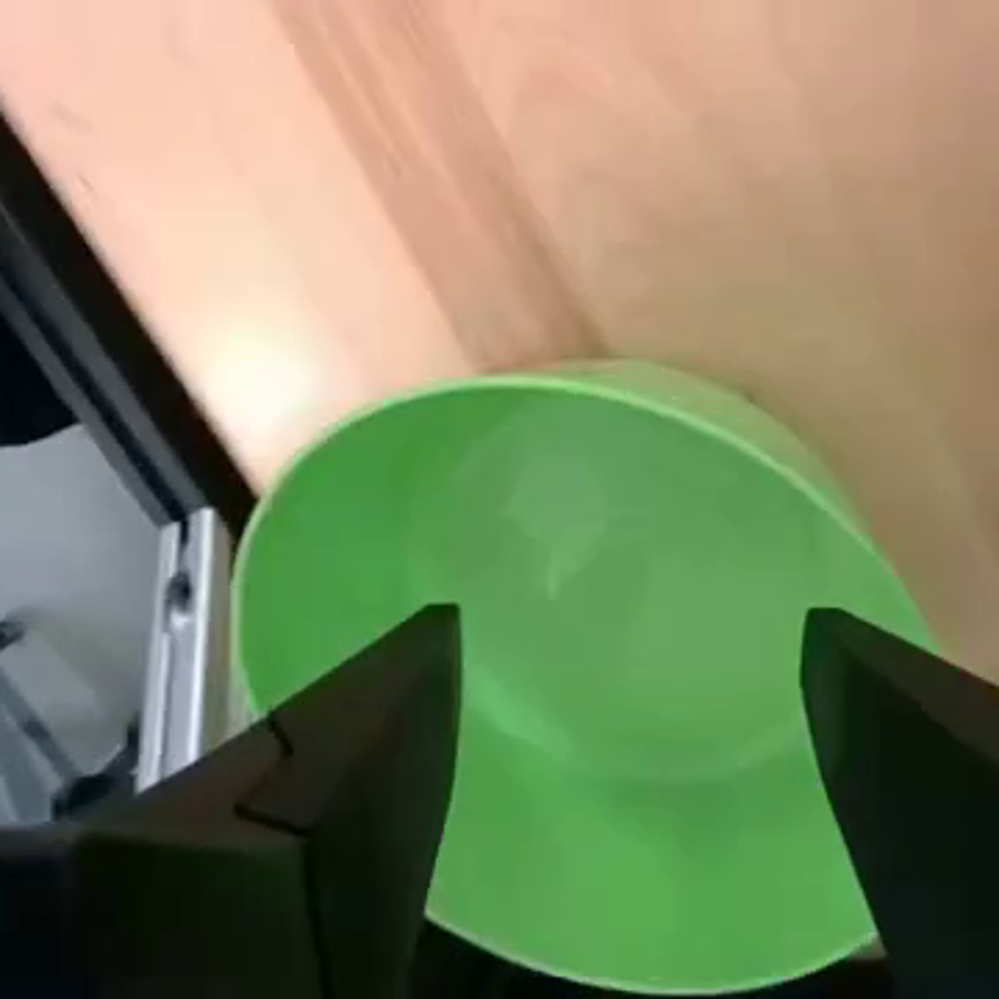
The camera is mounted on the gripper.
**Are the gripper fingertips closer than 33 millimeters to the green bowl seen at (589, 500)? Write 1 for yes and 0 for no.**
0

